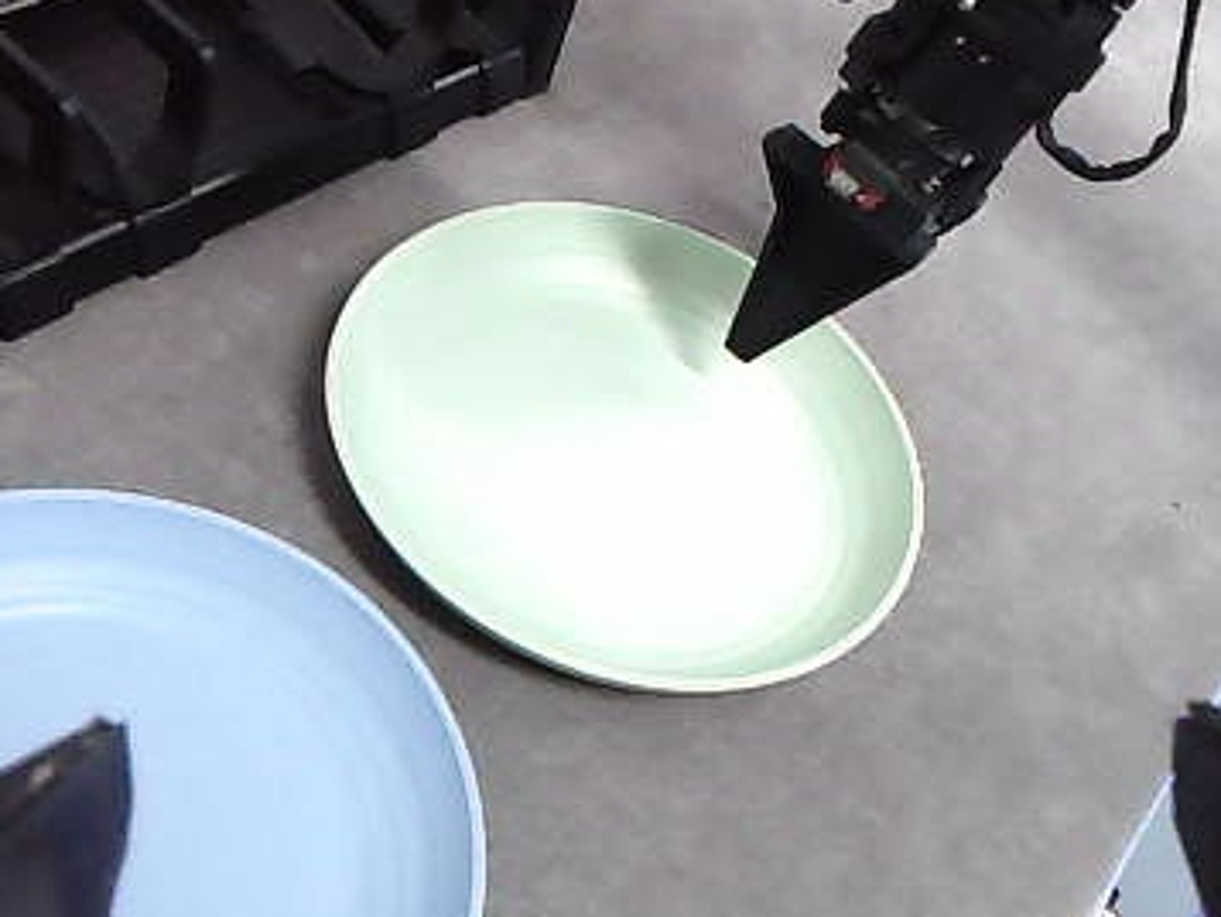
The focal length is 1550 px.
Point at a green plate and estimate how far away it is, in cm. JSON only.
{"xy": [559, 453], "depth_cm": 51.0}
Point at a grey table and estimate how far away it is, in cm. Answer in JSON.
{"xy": [1075, 655], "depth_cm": 52.9}
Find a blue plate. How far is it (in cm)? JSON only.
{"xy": [237, 860], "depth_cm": 38.9}
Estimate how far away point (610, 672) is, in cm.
45.5
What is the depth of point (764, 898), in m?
0.435
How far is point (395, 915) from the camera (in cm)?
38.5
